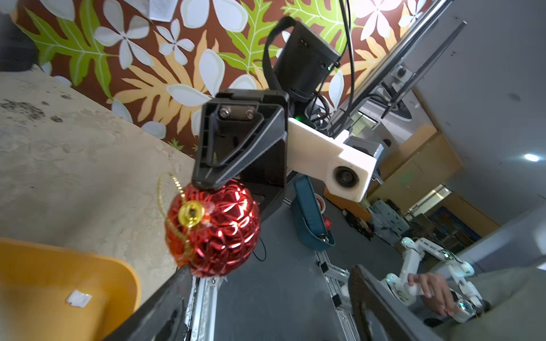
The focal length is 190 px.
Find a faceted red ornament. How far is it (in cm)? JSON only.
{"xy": [219, 245], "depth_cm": 9.7}
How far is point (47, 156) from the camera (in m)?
0.350
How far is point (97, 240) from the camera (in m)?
0.315
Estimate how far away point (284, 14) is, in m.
0.533
